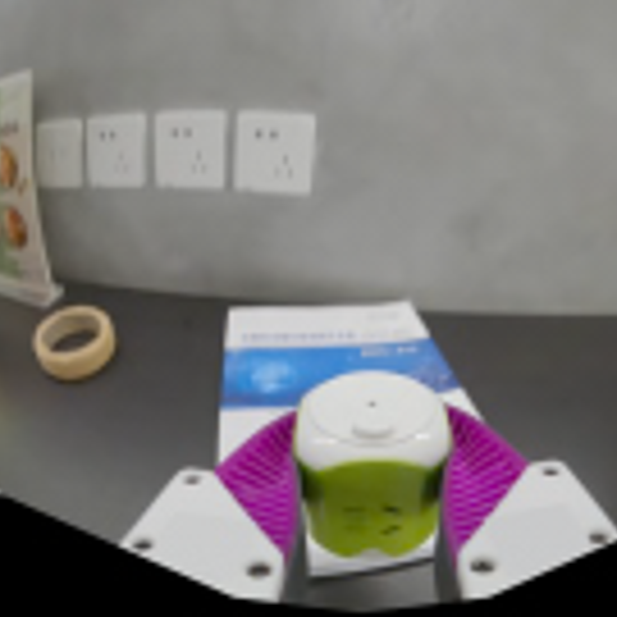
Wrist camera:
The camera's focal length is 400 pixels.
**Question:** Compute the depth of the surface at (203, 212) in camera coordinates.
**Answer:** 45.7 centimeters

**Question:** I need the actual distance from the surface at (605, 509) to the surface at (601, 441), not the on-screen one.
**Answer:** 8.8 centimeters

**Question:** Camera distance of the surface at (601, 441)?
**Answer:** 29.7 centimeters

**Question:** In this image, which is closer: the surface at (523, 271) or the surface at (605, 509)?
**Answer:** the surface at (605, 509)

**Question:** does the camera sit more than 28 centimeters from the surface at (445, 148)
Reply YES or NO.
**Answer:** YES

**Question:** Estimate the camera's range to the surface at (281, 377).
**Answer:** 36.3 centimeters

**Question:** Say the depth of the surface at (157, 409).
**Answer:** 34.6 centimeters

